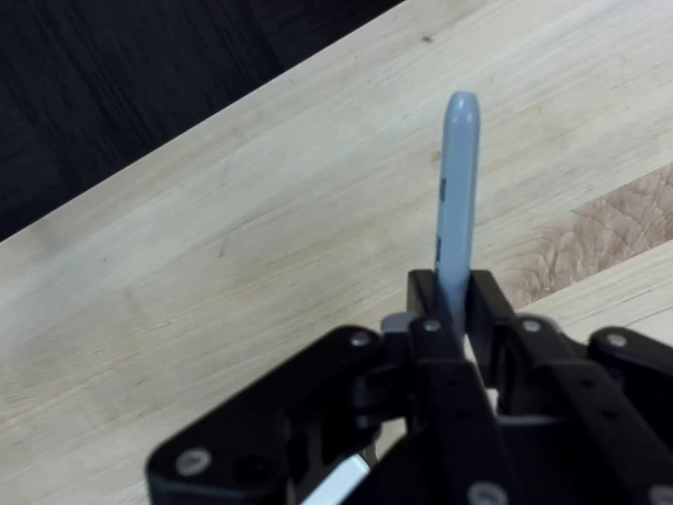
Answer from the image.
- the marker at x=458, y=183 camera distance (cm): 15.4
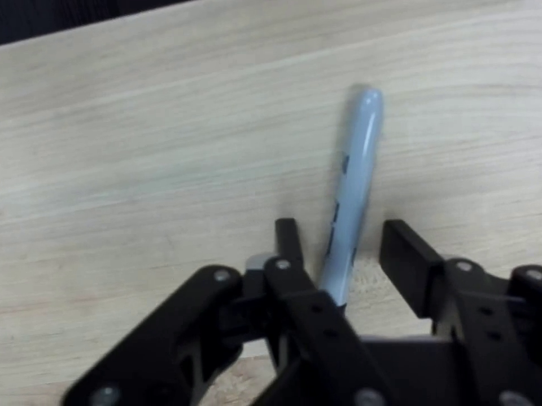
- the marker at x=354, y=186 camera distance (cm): 15.6
